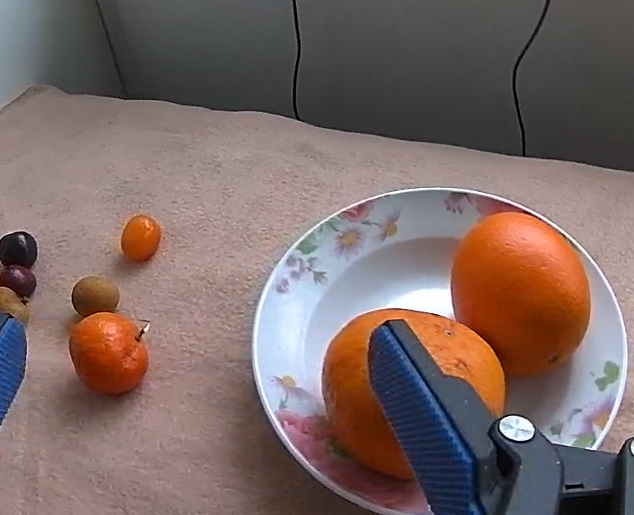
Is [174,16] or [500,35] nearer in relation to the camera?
[500,35]

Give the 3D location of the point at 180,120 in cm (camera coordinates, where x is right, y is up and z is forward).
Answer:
(-11.3, 11.5, 40.4)

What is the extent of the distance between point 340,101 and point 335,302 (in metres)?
0.32

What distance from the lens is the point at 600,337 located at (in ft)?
0.71

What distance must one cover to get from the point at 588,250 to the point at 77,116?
1.439ft

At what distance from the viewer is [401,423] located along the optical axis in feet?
0.34

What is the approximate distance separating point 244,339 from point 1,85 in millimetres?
403

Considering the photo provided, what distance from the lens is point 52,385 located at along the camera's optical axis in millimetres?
236

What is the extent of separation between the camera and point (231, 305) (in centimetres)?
27.6

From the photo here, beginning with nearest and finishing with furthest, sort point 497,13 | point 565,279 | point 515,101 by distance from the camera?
1. point 565,279
2. point 497,13
3. point 515,101

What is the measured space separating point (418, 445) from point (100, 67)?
2.058 feet

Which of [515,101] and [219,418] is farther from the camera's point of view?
[515,101]

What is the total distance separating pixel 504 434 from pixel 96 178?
0.35 metres

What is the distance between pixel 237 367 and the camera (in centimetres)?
25.0

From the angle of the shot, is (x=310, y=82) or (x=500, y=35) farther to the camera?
(x=310, y=82)

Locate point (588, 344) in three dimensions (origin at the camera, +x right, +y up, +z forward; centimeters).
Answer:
(13.3, -4.5, 21.8)

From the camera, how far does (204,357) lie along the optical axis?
0.25 metres

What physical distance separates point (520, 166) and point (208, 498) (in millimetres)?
288

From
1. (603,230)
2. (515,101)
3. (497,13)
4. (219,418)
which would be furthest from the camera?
(515,101)

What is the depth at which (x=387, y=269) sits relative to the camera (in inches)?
10.73

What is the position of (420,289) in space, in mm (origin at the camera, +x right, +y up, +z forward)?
(56, -18, 270)

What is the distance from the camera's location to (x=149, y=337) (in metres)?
0.26

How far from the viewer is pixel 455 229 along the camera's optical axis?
27.6 cm
